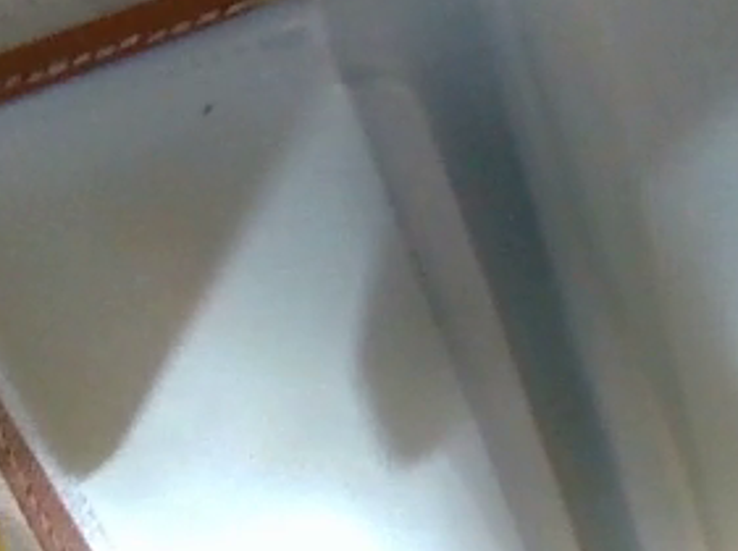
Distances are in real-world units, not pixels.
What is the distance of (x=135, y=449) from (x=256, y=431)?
0.65 inches

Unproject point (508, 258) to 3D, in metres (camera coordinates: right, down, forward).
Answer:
(0.011, -0.001, 0.079)

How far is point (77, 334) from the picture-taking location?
102 mm

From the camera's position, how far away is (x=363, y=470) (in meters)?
0.091

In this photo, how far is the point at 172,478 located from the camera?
0.342 feet

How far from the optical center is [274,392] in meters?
0.092

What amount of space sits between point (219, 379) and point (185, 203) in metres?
0.017

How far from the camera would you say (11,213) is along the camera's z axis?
100mm

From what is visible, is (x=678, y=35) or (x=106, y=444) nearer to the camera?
(x=678, y=35)

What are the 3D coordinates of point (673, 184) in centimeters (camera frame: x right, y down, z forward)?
(2.2, -0.7, 7.4)

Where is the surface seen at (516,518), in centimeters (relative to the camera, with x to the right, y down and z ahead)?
(1.3, 2.1, 8.6)

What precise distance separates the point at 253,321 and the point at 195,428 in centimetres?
1.6

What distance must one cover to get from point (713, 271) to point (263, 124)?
3.6 centimetres

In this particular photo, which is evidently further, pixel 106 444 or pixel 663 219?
pixel 106 444

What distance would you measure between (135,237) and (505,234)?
1.33 inches

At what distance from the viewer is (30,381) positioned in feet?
0.359

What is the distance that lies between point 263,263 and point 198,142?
1.1cm

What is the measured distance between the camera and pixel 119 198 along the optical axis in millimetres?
91

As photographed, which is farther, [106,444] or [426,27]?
[106,444]

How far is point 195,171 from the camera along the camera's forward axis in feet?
0.281

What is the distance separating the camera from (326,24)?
7.5 centimetres
